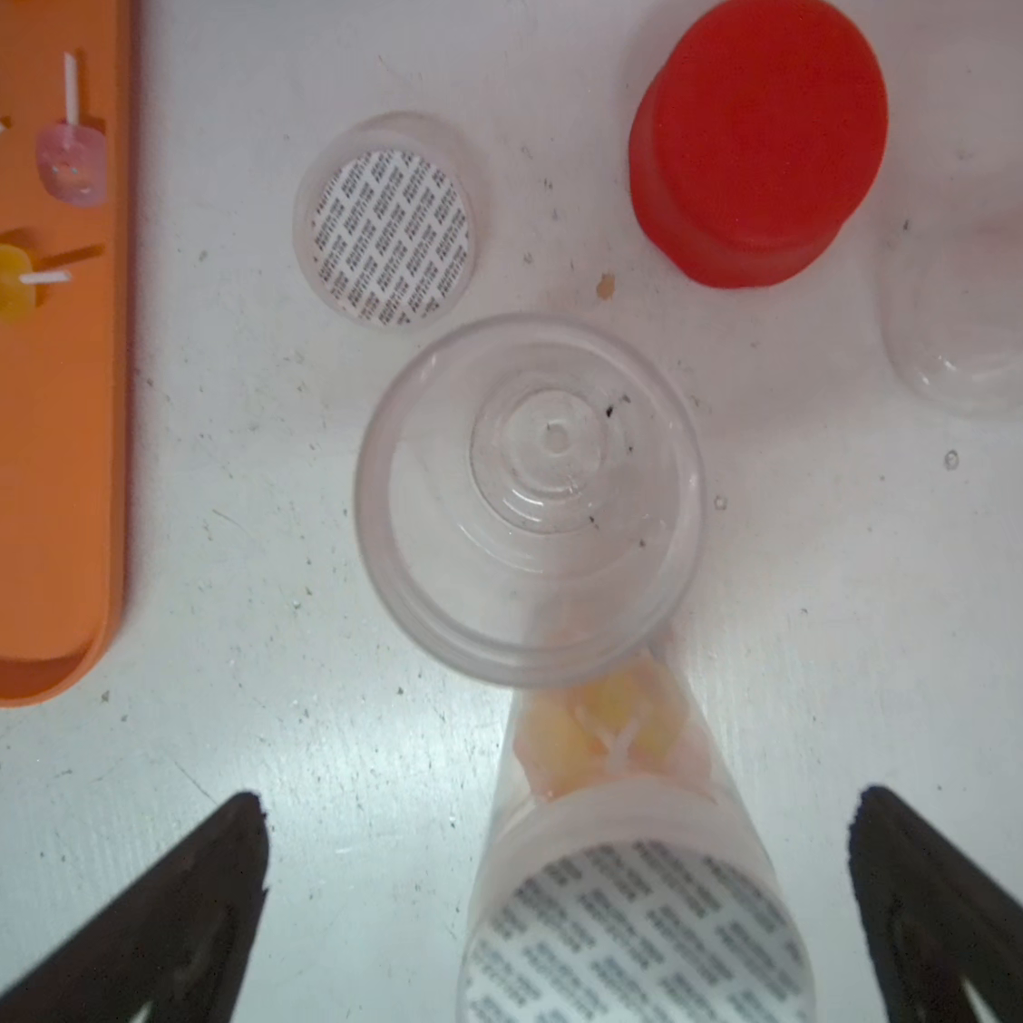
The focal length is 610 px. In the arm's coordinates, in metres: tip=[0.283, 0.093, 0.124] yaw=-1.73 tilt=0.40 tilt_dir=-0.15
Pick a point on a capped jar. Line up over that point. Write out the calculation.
Capped jar: pixel (633, 925)
Where the gripper would land: (569, 825)
Gap right in the picture ≈ 0.010 m
Gap up in the picture ≈ -0.012 m
Picture right, in the arm's axes = (cos(yaw), sin(yaw)) = (cos(-1.73), sin(-1.73)) = (-0.159, -0.987)
Picture up, in the arm's axes = (-sin(yaw), cos(yaw)) = (0.987, -0.159)
Move = gap right * picture right + gap up * picture up = 0.010 * (-0.159, -0.987) + (-0.012) * (0.987, -0.159) = (-0.013, -0.008) m
Goal = tip + move = (0.283, 0.093) + (-0.013, -0.008) = (0.270, 0.085) m
Distance to move = sqrt((-0.013)^2 + (-0.008)^2) = 0.015 m
Lined up before the move (within 0.02 m)? 0.015 < 0.02, so yes
